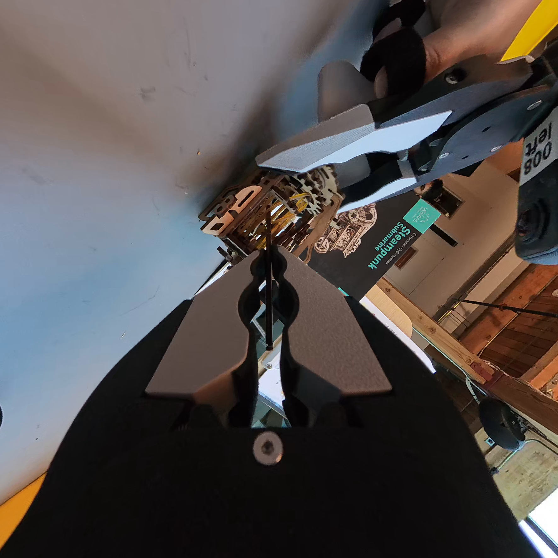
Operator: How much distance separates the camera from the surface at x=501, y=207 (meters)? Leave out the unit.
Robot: 4.420
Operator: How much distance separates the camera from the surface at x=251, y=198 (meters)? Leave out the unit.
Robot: 0.153
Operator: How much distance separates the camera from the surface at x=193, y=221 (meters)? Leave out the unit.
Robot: 0.174
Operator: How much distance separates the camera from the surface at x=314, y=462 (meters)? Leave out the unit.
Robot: 0.049
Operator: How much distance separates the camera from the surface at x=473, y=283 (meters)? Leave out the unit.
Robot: 4.429
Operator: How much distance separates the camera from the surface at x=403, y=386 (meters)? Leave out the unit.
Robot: 0.067
